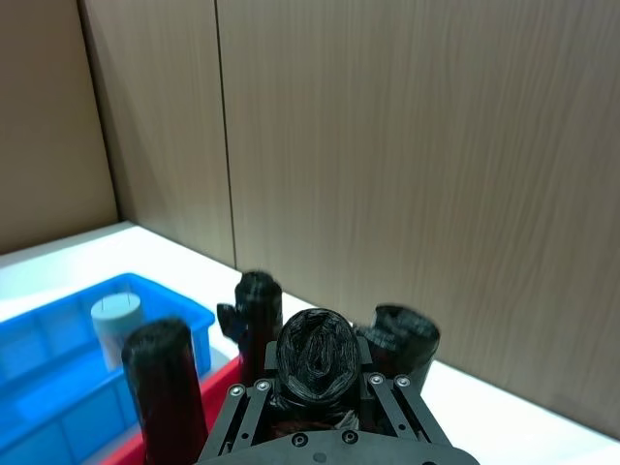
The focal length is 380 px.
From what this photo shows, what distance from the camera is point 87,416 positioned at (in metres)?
0.32

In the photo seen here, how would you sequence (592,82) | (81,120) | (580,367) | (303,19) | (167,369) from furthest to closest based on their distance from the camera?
(81,120) → (303,19) → (580,367) → (592,82) → (167,369)

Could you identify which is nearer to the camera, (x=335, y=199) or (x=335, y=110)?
(x=335, y=110)

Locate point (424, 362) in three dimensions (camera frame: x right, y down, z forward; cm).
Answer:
(7.5, 8.4, 24.4)

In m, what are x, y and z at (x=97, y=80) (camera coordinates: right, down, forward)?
(-0.442, -0.319, 0.792)

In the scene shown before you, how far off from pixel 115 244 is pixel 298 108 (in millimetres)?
517

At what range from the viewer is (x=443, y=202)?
1.318 feet

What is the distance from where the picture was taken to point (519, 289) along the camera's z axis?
14.81 inches

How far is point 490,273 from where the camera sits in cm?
39.1

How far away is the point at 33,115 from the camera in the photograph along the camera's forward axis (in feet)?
2.38

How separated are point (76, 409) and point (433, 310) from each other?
369 millimetres

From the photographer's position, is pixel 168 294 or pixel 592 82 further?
pixel 168 294

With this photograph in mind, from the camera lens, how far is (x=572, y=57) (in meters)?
0.30

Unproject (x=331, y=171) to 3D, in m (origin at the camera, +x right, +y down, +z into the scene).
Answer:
(0.029, -0.077, 0.483)

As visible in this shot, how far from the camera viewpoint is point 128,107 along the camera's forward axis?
74.8 centimetres

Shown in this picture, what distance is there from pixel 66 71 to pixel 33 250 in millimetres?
365

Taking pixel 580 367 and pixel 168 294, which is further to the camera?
pixel 168 294

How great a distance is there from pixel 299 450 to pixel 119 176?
88.6 centimetres

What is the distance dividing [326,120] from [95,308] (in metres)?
0.34

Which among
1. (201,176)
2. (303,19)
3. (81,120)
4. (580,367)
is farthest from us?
(81,120)

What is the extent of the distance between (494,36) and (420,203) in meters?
0.17

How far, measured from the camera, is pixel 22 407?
1.281 feet

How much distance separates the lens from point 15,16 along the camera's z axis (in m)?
0.67
